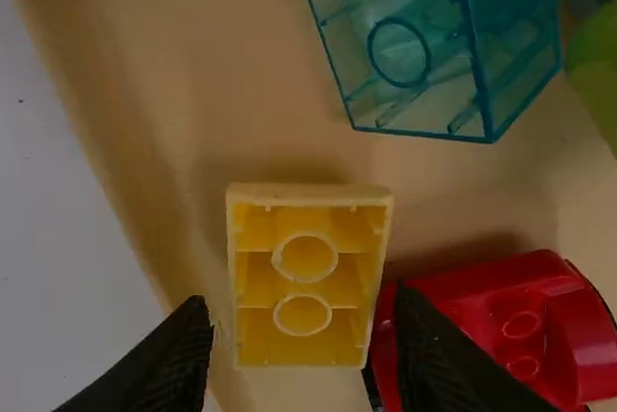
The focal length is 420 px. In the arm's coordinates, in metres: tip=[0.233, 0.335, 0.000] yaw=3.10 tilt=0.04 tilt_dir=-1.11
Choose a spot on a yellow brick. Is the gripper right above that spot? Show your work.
Yellow brick: at (306, 328)
Where the gripper would land: (302, 313)
Error right in the image ≈ 0.001 m
Error up in the image ≈ -0.002 m
Image right, in the arm's axes = (cos(yaw), sin(yaw)) = (cos(3.10), sin(3.10)) = (-0.999, 0.042)
Image up, in the arm's axes = (-sin(yaw), cos(yaw)) = (-0.042, -0.999)
Move = error right × image right + error up × image up = 0.001 × (-0.999, 0.042) + (-0.002) × (-0.042, -0.999) = (-0.001, 0.002) m
Target = tip + move = (0.233, 0.335) + (-0.001, 0.002) = (0.232, 0.337) m
Distance to move = √((-0.001)² + 0.002²) = 0.002 m
Lined up (within 0.02 m)? 0.002 < 0.02, so yes
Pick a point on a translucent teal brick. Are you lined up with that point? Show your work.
Translucent teal brick: at (407, 54)
Where the gripper would land: (302, 313)
Error right in the image ≈ 0.020 m
Error up in the image ≈ 0.058 m
Image right, in the arm's axes = (cos(yaw), sin(yaw)) = (cos(3.10), sin(3.10)) = (-0.999, 0.042)
Image up, in the arm's axes = (-sin(yaw), cos(yaw)) = (-0.042, -0.999)
Move = error right × image right + error up × image up = 0.020 × (-0.999, 0.042) + 0.058 × (-0.042, -0.999) = (-0.022, -0.057) m
Target = tip + move = (0.233, 0.335) + (-0.022, -0.057) = (0.211, 0.278) m
Distance to move = √((-0.022)² + (-0.057)²) = 0.061 m
Lined up (within 0.02 m)? 0.061 ≥ 0.02, so no
